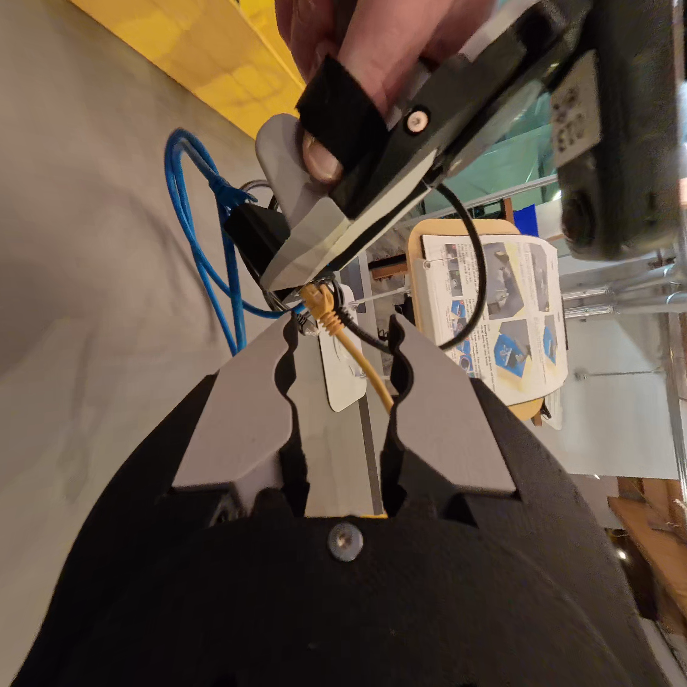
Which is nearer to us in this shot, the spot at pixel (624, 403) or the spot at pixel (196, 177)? The spot at pixel (196, 177)
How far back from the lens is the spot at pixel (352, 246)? Approx. 18.5 cm
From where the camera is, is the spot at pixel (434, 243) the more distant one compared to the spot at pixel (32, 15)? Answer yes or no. Yes
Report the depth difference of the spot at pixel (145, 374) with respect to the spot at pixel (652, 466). Approx. -344.9 cm
